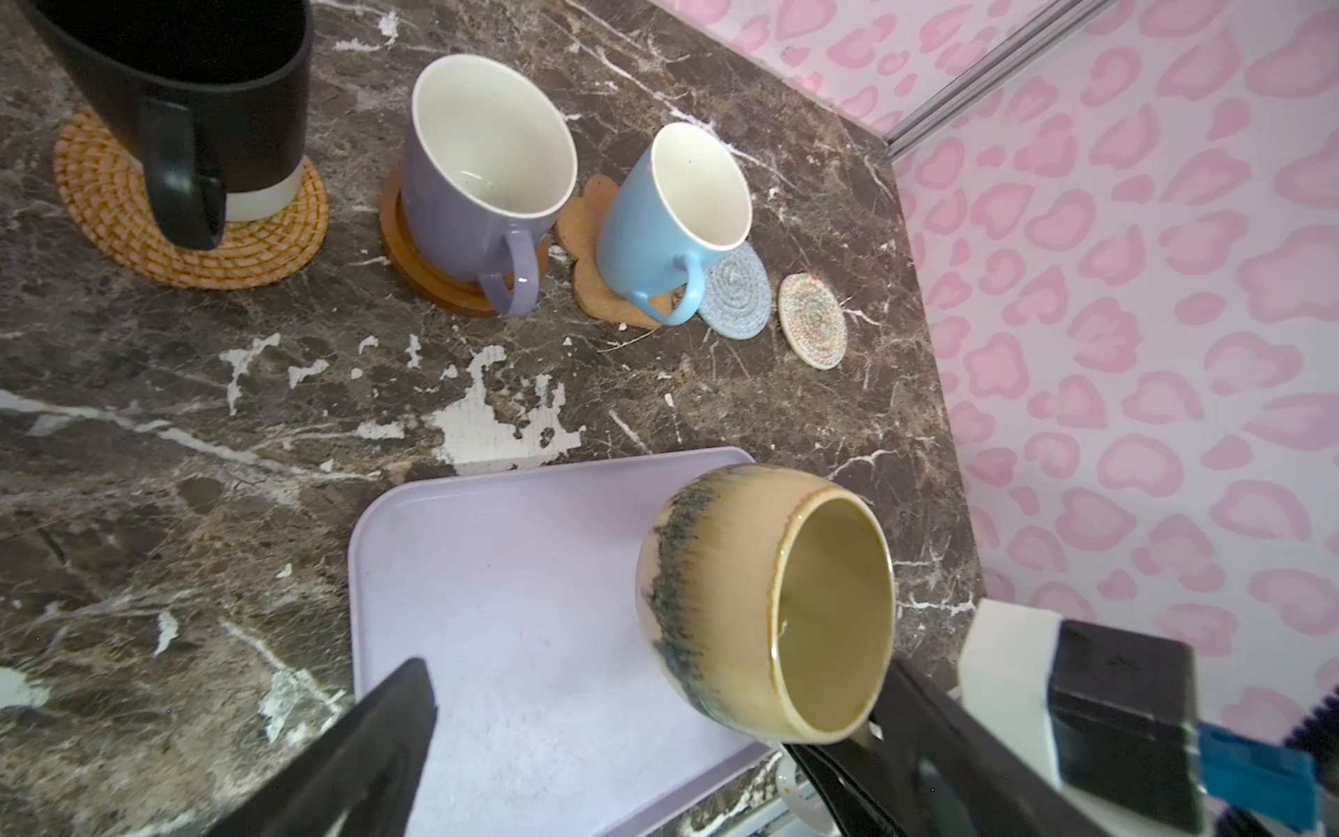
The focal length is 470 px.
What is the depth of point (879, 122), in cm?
74.3
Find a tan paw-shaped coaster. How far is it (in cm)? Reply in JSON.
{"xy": [583, 213], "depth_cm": 37.7}
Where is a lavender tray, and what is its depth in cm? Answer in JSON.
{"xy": [495, 562], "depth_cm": 28.9}
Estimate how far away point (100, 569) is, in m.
0.20
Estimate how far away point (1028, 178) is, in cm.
63.8
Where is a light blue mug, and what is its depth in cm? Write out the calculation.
Location: (667, 219)
Edge pixels: (622, 186), (724, 255)
Apparent span = sqrt((724 - 622)^2 + (255 - 186)^2) = 123 px
Actual span: about 8.0 cm
Depth = focal length * actual span / apparent span = 470 * 8.0 / 123 = 30.6 cm
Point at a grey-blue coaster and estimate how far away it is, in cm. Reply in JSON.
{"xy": [736, 300], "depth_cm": 45.4}
